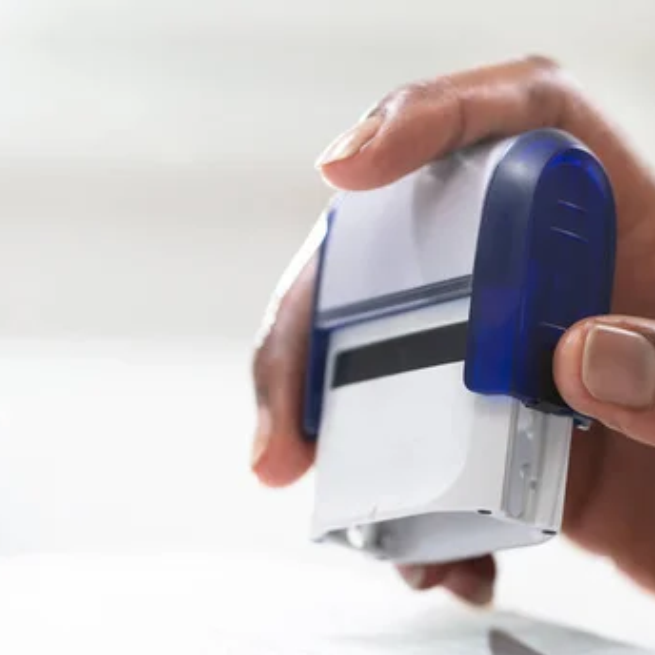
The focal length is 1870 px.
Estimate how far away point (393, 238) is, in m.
0.383
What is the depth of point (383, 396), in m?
0.375
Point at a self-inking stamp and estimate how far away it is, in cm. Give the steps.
Position in the image: (456, 347)
Edge pixels: (395, 560), (516, 138)
Size in the image = √((516 - 395)² + (560 - 138)²) = 439 px
Physical size ≈ 8.4 cm
Distance from the camera = focal length × physical size / size in the image = 1870 × 8.4 / 439 = 35.8 cm
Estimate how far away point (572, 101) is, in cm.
44.8
